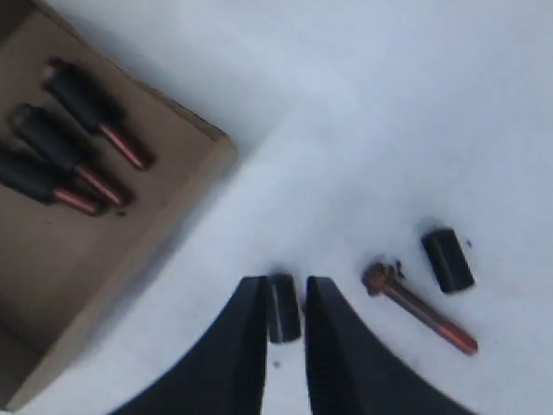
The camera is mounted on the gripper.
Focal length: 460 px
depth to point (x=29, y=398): 0.23 m
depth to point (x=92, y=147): 0.25 m
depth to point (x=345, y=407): 0.07 m
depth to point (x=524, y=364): 0.26 m
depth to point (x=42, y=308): 0.25 m
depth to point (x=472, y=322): 0.26 m
